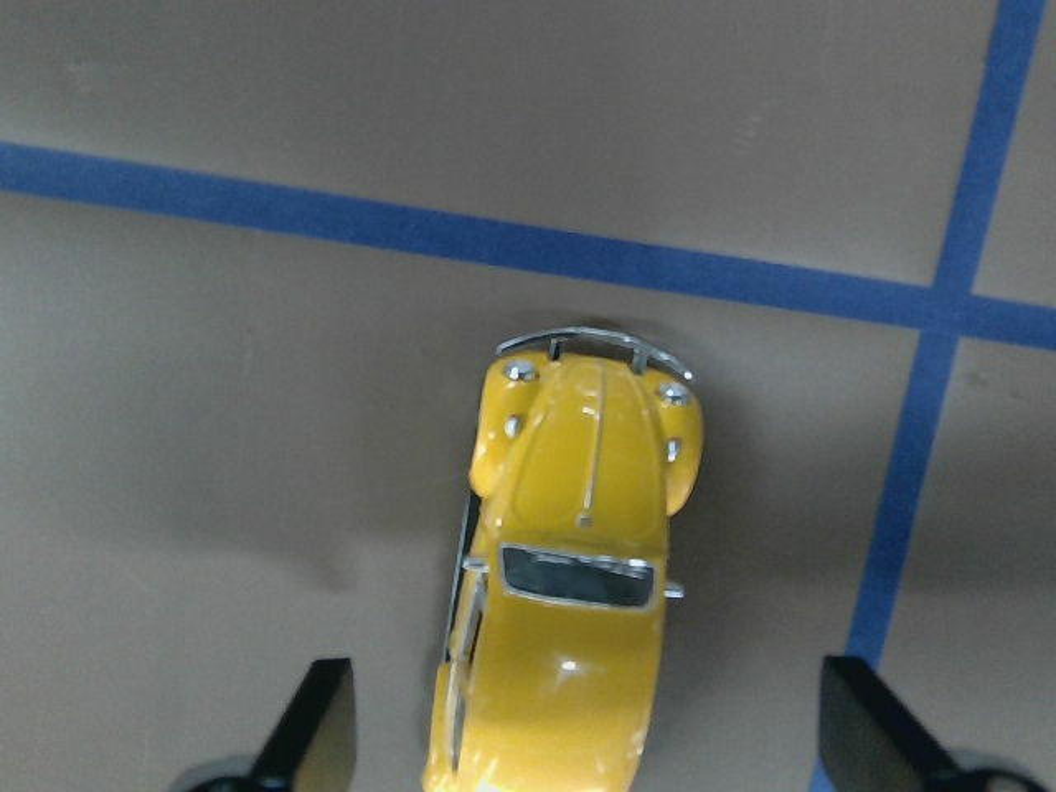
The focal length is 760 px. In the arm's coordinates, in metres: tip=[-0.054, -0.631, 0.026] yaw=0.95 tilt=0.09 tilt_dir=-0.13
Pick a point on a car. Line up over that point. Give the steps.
Car: pixel (588, 446)
Spot straight below the gripper: (591, 673)
Offset right in the picture ≈ -0.001 m
Offset up in the picture ≈ 0.048 m
Picture right, in the arm's axes = (cos(yaw), sin(yaw)) = (cos(0.95), sin(0.95)) = (0.582, 0.813)
Picture up, in the arm's axes = (-sin(yaw), cos(yaw)) = (-0.813, 0.582)
Move = offset right × picture right + offset up × picture up = -0.001 × (0.582, 0.813) + 0.048 × (-0.813, 0.582) = (-0.040, 0.027) m
New position = tip + move = (-0.054, -0.631) + (-0.040, 0.027) = (-0.094, -0.604) m
Distance to move = √((-0.040)² + 0.027²) = 0.048 m
Already lined up (within 0.02 m)? 0.048 ≥ 0.02, so no
